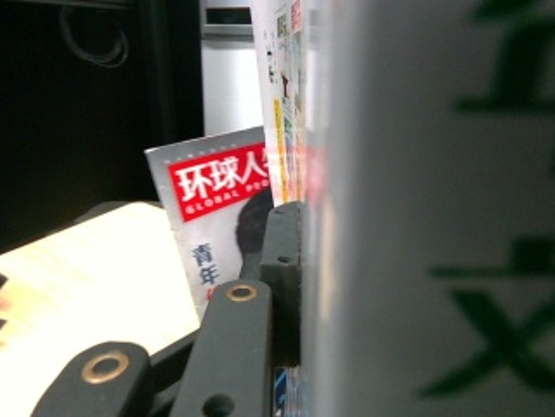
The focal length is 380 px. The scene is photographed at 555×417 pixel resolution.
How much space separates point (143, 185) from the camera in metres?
1.943

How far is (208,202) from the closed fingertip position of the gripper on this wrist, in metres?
0.234

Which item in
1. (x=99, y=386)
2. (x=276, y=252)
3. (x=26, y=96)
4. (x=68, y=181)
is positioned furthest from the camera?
(x=68, y=181)

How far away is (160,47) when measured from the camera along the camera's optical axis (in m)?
1.613

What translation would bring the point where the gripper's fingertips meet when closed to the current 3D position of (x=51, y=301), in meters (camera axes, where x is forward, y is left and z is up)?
(0.439, 0.335, -0.125)

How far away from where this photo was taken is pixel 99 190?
6.019 ft

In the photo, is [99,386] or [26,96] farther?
[26,96]

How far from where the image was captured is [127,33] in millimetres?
1635

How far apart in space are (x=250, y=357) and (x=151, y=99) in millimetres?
1816

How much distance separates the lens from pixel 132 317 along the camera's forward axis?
52.3cm

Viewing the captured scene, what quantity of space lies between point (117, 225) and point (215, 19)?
1375 millimetres

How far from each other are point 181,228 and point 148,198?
5.778 feet

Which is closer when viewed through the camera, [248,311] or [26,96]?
[248,311]

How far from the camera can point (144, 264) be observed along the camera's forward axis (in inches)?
24.92

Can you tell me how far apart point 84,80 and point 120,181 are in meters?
0.485

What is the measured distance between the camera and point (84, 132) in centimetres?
167.9

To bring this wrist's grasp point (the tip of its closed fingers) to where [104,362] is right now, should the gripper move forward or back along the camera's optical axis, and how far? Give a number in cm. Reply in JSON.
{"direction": "back", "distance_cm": 4.4}

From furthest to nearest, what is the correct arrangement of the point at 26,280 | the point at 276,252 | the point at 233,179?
1. the point at 26,280
2. the point at 233,179
3. the point at 276,252

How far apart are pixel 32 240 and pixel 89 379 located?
74.85 inches

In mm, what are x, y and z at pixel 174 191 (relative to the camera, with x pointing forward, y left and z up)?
(311, 83, 13)

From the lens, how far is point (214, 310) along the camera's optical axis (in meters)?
0.078

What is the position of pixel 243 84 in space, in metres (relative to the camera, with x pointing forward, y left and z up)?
(1.798, 0.157, 0.588)

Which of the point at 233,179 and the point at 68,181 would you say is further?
the point at 68,181

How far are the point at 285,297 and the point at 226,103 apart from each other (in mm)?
1897

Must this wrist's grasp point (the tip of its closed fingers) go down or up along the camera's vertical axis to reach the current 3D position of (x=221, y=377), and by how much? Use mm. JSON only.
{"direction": "down", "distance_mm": 21}

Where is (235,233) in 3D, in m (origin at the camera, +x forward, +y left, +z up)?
(0.353, 0.039, -0.023)

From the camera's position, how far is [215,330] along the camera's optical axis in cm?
7.2
